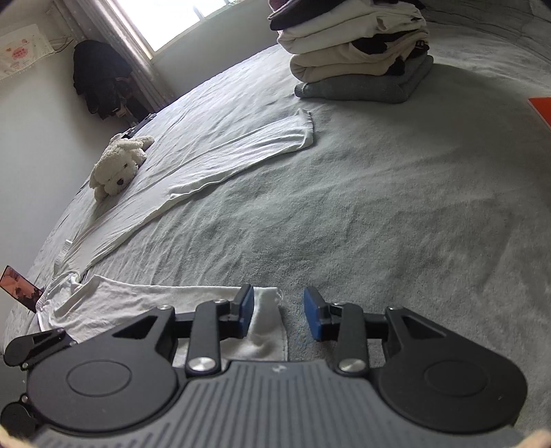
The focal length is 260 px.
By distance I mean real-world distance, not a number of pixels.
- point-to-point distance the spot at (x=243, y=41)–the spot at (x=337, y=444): 267.1 centimetres
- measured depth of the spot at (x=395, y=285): 14.2 centimetres
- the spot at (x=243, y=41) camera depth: 195.2 centimetres
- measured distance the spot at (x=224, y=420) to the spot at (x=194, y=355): 2.5 centimetres
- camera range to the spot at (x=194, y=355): 6.1 centimetres
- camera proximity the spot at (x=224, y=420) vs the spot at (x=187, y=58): the spot at (x=224, y=420)
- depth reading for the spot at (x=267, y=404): 4.5 centimetres
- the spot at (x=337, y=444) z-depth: 3.3 centimetres
